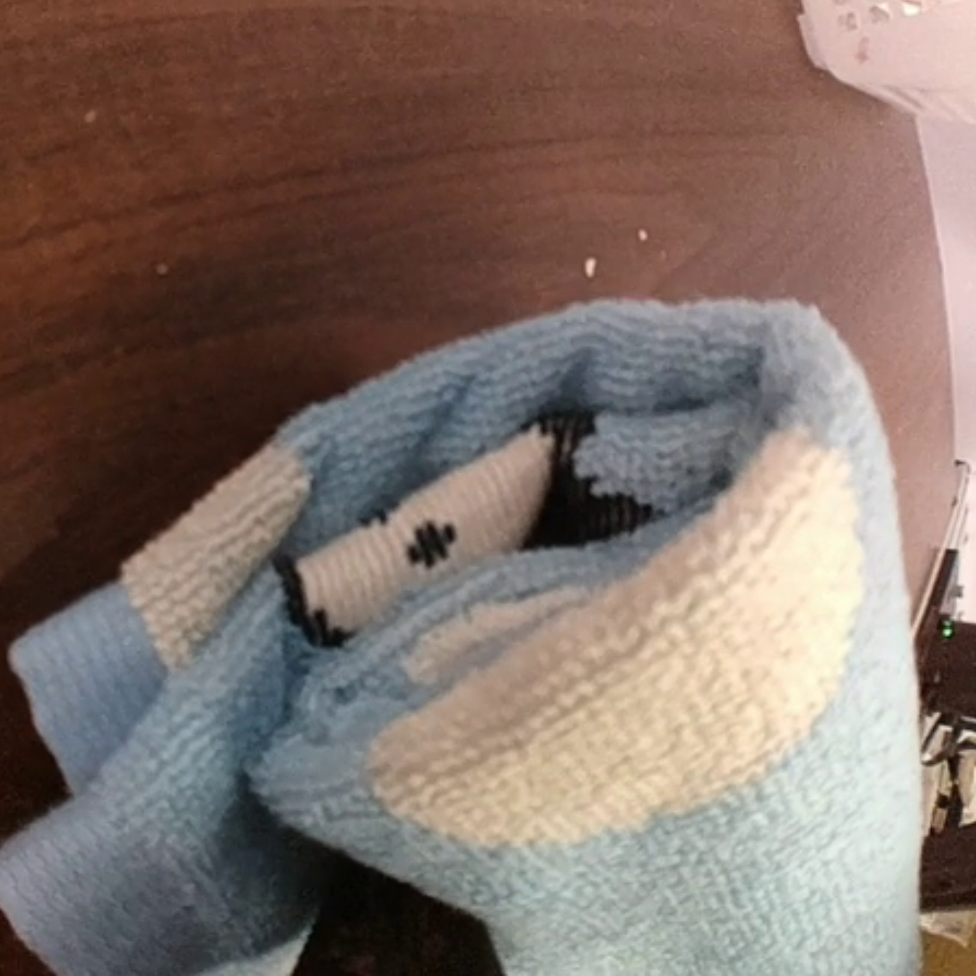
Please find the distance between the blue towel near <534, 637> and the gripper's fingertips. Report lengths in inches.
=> 2.2 in
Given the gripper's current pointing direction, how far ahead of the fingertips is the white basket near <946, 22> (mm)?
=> 149 mm
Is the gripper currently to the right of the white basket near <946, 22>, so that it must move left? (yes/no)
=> no
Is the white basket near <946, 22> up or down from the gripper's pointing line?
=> up
